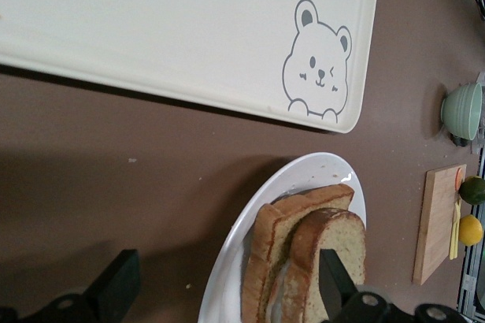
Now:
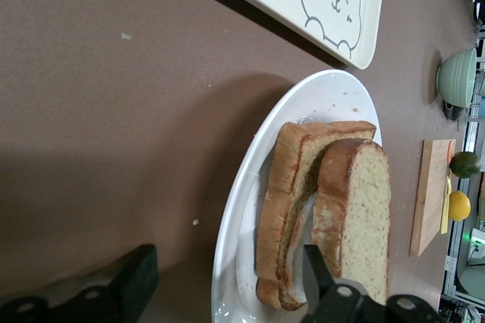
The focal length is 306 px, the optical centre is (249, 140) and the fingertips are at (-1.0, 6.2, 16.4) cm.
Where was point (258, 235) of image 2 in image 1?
[243, 292]
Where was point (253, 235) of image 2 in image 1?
[239, 290]
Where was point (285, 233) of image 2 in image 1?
[264, 292]
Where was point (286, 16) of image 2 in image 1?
[267, 111]
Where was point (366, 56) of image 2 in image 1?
[352, 117]
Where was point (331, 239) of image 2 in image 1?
[296, 306]
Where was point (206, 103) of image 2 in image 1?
[199, 191]
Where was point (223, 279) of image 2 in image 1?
out of view
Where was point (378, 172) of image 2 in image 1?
[350, 237]
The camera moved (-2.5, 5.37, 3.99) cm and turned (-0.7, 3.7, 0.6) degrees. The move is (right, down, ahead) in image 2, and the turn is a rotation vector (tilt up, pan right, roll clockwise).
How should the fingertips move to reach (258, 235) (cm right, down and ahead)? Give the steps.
In image 1: (243, 292)
Lens distortion: small
Corrected for the turn = (243, 292) rotated by (0.7, -3.7, -0.6) degrees = (225, 288)
Parallax in y = 288 - 235 = 53 px
Pixels from centre = 288 - 140 = 148 px
Depth = (focal length * move down - pixels from centre * move ahead) / parallax = (306 * 5.37 - 148 * 3.99) / 53 = (1643.22 - 590.52) / 53 = 1052.7 / 53 = 19.9 cm
Right of the camera = (x - centre x) * depth / focal length = (258 - 249) * 19.9 / 306 = 0.6 cm
Down from the camera = (y - centre y) * depth / focal length = (235 - 140) * 19.9 / 306 = 6.2 cm
From the fingertips = (right, down, depth) - fingertips = (0.6, 6.2, 19.9) - (-1.0, 6.2, 16.4) = (1.6, 0.0, 3.5) cm
Would the fingertips close on that exact spot? no
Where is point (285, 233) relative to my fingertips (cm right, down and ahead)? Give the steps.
In image 1: (264, 292)
Lens distortion: small
Corrected for the turn = (264, 292) rotated by (0.7, -3.7, -0.6) degrees = (246, 287)
Parallax in y = 287 - 233 = 54 px
Pixels from centre = 287 - 140 = 147 px
Depth = (focal length * move down - pixels from centre * move ahead) / parallax = (306 * 5.37 - 147 * 3.99) / 54 = (1643.22 - 586.53) / 54 = 1056.69 / 54 = 19.6 cm
Right of the camera = (x - centre x) * depth / focal length = (285 - 249) * 19.6 / 306 = 2.3 cm
Down from the camera = (y - centre y) * depth / focal length = (233 - 140) * 19.6 / 306 = 6.0 cm
From the fingertips = (right, down, depth) - fingertips = (2.3, 6.0, 19.6) - (-1.0, 6.2, 16.4) = (3.3, -0.2, 3.2) cm
Would the fingertips close on that exact spot? no
